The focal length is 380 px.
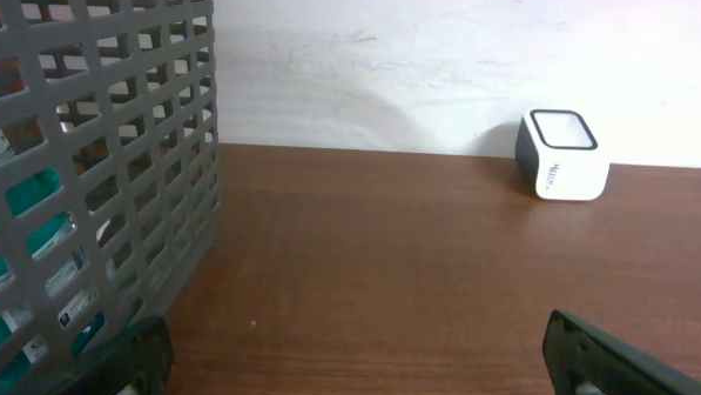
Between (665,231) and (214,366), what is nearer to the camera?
(214,366)

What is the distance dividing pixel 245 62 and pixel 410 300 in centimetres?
44.7

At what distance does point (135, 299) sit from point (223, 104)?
44.0cm

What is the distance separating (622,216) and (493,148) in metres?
0.21

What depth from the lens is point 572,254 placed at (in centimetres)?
39.6

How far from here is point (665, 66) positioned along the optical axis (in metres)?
0.53

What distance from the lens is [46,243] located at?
0.590 feet

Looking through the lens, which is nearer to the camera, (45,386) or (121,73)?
(45,386)

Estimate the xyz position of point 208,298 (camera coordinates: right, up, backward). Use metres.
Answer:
(-0.125, -0.089, -0.339)

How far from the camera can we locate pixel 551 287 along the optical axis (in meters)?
0.35

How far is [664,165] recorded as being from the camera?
23.44 inches

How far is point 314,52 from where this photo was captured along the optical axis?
572mm

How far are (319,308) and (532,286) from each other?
0.20 m

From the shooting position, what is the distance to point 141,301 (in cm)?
26.8

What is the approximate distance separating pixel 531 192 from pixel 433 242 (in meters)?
0.19

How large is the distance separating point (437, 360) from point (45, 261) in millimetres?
250

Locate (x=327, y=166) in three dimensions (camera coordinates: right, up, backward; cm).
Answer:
(-3.5, 4.6, -57.3)

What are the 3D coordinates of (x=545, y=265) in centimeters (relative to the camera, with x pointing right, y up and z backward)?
(19.8, -6.9, -38.0)

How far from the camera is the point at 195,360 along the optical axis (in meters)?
0.28

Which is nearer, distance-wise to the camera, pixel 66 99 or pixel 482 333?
pixel 66 99

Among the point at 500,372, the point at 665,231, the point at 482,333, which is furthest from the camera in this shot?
the point at 665,231

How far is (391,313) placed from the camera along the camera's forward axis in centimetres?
32.5

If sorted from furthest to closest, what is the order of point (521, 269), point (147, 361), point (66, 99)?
point (521, 269)
point (66, 99)
point (147, 361)
